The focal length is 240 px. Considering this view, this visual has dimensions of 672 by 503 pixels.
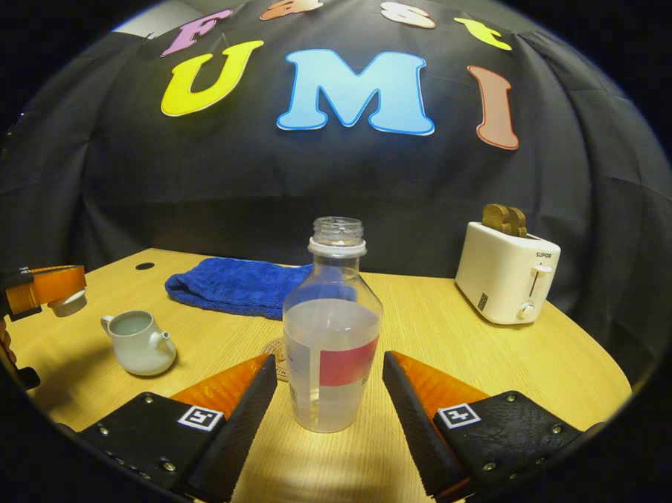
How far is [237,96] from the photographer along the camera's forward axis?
0.46 metres

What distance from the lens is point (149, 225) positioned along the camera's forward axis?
59.5cm

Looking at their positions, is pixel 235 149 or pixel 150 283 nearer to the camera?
pixel 150 283

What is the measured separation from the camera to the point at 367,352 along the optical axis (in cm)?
11.5

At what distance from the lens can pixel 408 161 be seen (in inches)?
18.92

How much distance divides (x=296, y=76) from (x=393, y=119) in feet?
0.90

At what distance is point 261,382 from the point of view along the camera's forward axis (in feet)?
0.33

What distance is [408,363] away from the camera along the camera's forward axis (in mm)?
116

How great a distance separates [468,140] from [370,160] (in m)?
0.25

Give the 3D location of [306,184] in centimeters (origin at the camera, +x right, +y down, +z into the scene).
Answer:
(-6.7, -17.3, 52.2)

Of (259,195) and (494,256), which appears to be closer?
(494,256)

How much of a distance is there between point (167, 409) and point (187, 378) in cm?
18.5

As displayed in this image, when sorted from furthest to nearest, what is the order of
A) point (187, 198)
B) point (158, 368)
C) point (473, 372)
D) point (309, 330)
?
1. point (187, 198)
2. point (473, 372)
3. point (158, 368)
4. point (309, 330)

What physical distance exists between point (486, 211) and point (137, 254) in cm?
100.8

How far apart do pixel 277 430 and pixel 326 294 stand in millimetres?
160

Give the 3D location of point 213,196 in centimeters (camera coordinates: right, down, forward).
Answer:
(-32.1, -16.6, 55.3)

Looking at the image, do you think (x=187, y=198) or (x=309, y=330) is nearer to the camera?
(x=309, y=330)

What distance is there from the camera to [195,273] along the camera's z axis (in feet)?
1.36

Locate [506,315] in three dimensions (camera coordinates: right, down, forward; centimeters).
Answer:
(27.0, 11.2, 29.3)

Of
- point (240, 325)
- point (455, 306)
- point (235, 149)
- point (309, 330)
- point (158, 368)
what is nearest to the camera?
point (309, 330)

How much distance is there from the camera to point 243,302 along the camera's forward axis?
33.8cm

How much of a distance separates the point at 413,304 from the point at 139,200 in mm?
853

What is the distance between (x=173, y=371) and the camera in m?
0.19
